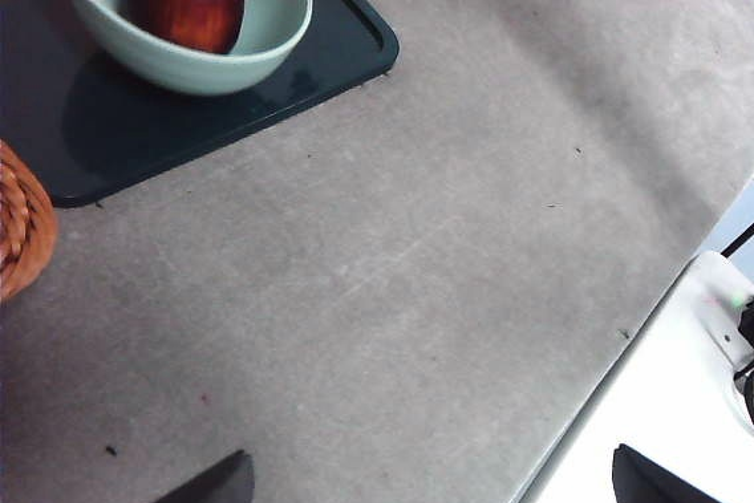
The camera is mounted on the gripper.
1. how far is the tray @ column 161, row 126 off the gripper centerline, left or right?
left 14.8 centimetres
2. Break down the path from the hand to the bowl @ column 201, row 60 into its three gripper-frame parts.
left 11.3 centimetres, up 8.6 centimetres, forward 21.1 centimetres
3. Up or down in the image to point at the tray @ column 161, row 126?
up
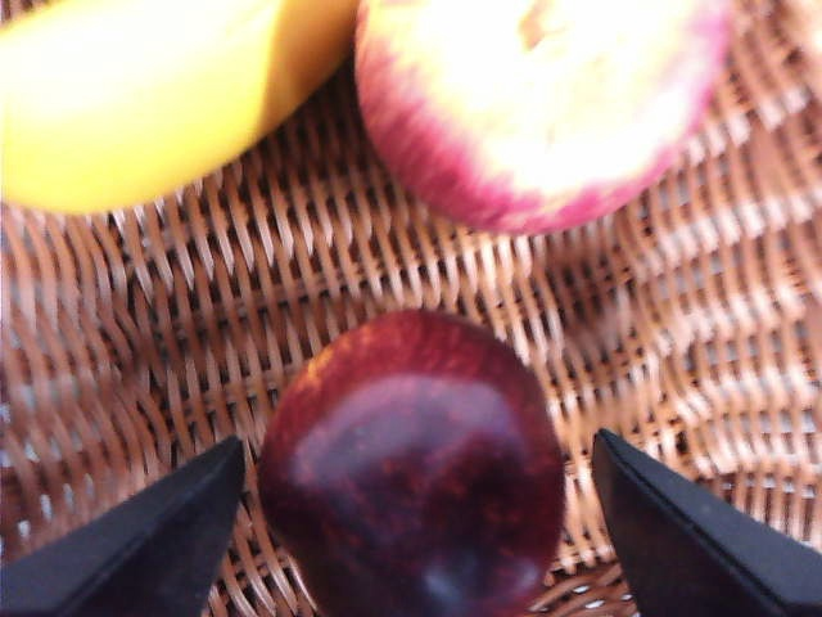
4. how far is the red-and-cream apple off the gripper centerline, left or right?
right 1.9 centimetres
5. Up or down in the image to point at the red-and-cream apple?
up
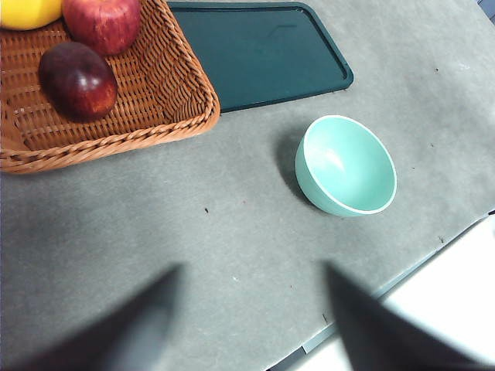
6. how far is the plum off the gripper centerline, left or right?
left 14.1 centimetres
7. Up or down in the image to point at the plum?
up
